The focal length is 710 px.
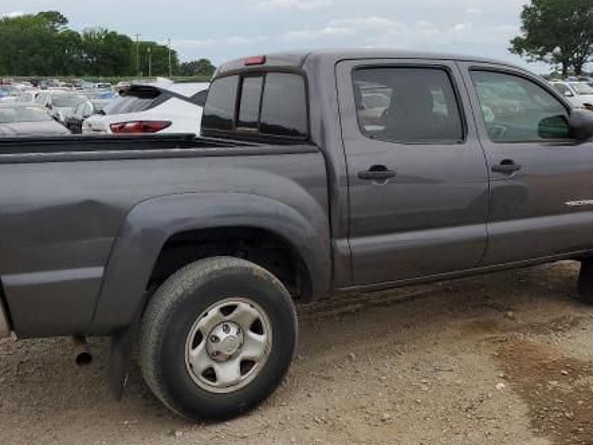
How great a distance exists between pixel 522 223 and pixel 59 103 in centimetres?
2188

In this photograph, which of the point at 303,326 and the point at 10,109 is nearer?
the point at 303,326

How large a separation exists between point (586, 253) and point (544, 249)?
50 cm

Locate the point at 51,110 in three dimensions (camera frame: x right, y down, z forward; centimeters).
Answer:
(-797, -365, 2299)

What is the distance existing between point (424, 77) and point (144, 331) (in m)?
2.25

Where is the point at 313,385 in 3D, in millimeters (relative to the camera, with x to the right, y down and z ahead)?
(95, 924, 4112)

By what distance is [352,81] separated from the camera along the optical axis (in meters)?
4.04

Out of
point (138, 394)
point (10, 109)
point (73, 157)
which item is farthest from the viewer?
point (10, 109)

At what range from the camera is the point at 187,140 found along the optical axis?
5347 mm

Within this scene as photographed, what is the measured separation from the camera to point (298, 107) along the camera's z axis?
408 centimetres

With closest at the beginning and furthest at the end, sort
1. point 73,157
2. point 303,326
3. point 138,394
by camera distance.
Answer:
point 73,157, point 138,394, point 303,326

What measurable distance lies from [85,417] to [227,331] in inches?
36.5

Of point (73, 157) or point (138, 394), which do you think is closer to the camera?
point (73, 157)

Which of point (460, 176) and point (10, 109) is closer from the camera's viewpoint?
point (460, 176)

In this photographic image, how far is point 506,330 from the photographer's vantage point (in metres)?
4.89

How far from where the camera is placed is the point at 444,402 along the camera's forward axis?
3.88 m

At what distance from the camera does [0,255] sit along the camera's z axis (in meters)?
3.08

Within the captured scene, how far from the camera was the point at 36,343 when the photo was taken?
15.6 ft

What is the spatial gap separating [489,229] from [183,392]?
209 cm

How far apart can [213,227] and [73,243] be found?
0.67 metres

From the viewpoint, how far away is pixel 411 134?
13.7 feet

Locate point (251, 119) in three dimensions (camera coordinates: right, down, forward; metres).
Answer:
(-0.29, -0.67, 4.61)

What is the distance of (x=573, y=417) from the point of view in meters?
3.69
